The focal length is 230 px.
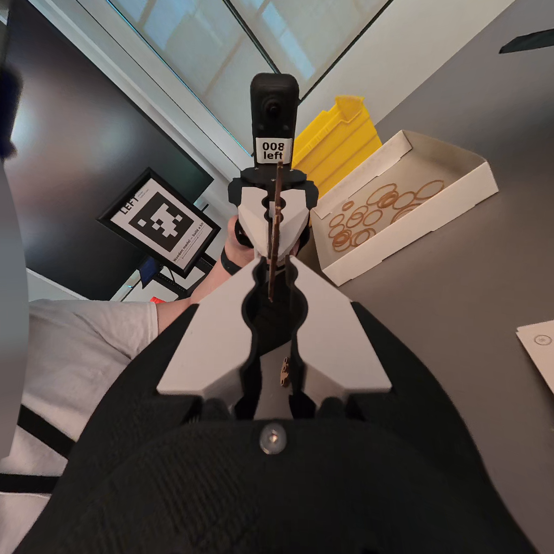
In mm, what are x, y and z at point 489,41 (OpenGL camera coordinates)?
(338, 376, -371)

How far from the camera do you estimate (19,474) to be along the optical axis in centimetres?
23.5

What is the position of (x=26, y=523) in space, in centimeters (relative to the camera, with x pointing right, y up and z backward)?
(-24.2, -23.8, -22.5)

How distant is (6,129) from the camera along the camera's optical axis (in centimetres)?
114.4

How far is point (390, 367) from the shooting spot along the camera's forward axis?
0.227ft

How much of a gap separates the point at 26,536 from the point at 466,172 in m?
0.341

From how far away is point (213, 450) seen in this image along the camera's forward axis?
4.8 centimetres

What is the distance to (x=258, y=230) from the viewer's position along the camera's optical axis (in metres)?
0.174

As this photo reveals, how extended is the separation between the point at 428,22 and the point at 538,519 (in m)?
3.025

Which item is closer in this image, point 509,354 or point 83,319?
point 509,354

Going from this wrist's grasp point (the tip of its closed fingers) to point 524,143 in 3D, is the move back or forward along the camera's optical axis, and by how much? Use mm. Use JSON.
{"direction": "forward", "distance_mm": 61}

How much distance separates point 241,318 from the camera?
0.088m

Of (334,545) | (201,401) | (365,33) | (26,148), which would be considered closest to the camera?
(334,545)

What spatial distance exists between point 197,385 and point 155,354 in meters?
0.019

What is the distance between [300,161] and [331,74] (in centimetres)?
248.4

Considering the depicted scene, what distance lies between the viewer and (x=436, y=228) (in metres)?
0.226

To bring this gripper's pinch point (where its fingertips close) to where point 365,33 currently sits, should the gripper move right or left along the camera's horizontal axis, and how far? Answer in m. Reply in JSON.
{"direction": "right", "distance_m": 0.745}

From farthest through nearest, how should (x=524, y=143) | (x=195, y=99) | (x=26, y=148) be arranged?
(x=195, y=99) → (x=26, y=148) → (x=524, y=143)

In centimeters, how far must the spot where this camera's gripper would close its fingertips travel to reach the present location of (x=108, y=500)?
12.7

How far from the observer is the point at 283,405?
232mm

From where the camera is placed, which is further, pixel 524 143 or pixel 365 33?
pixel 365 33

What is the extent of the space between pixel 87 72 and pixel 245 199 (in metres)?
1.447

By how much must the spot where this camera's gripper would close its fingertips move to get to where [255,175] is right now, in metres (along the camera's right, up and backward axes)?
(-0.021, 0.094, -0.094)

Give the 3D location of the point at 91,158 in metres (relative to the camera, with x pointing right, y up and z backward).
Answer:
(-0.988, 0.629, -1.237)

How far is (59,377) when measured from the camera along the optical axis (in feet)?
0.990

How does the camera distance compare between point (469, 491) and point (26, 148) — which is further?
point (26, 148)

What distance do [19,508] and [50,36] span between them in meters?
1.601
